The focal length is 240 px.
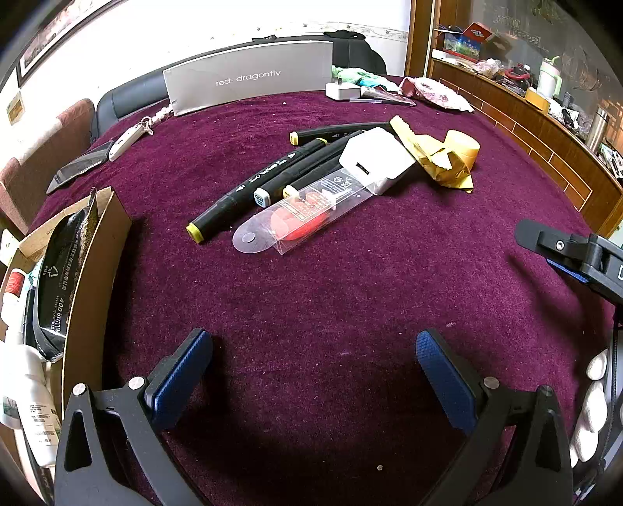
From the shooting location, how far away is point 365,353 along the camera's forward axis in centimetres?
10.5

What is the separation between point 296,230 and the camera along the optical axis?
0.133 m

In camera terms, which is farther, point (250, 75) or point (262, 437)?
point (250, 75)

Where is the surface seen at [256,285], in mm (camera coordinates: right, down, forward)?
(-30, 12, 126)

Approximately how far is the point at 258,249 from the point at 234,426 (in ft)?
0.291

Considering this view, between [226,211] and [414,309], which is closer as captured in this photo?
[414,309]

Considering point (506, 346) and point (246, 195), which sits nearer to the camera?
point (506, 346)

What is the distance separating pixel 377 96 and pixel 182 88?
320mm

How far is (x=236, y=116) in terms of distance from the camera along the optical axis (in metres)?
0.276

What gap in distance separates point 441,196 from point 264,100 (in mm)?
303

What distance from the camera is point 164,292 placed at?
0.400 ft

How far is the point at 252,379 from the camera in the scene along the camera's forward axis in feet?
0.319

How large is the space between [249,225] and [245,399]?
0.093 meters

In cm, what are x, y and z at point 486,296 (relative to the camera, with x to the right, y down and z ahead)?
(10.8, 2.1, 12.0)

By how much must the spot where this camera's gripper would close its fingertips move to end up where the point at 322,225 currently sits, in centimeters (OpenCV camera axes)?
(0.6, -5.8, 1.6)

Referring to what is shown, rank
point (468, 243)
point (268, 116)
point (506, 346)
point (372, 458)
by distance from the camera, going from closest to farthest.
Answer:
point (372, 458)
point (506, 346)
point (468, 243)
point (268, 116)

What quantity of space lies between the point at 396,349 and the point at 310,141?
0.195m

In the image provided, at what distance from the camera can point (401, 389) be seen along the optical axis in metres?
0.094

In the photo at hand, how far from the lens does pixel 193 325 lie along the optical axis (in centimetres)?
11.1

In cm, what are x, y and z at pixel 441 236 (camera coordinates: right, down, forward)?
(8.9, -1.8, 14.7)

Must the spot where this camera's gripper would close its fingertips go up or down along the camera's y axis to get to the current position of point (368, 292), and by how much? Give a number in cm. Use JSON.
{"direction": "up", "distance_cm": 1.9}

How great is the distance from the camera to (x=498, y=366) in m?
0.094

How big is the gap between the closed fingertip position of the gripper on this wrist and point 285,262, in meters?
0.038

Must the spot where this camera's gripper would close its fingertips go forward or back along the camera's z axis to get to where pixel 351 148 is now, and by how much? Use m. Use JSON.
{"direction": "forward", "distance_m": 0.025}

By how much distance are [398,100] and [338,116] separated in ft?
0.500

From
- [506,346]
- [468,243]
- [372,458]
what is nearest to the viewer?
[372,458]

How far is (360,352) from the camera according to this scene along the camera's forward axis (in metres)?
0.105
